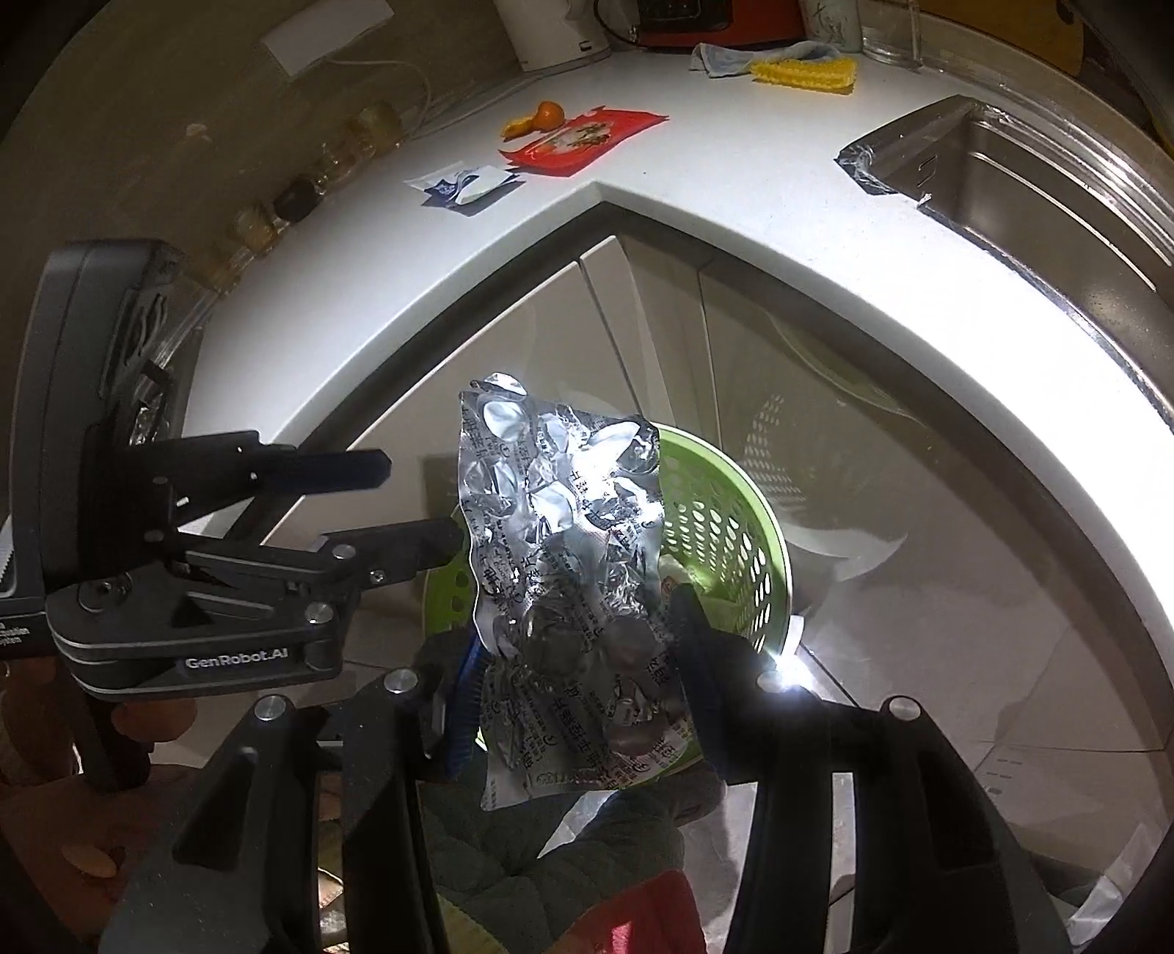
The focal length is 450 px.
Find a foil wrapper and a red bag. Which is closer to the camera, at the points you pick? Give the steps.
Foil wrapper: at (560, 488), depth ≈ 12.5 cm
Red bag: at (580, 140), depth ≈ 27.6 cm
Depths: 12.5 < 27.6
Closer to the camera: foil wrapper
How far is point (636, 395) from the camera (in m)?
0.46
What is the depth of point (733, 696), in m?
0.07
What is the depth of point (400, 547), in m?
0.13
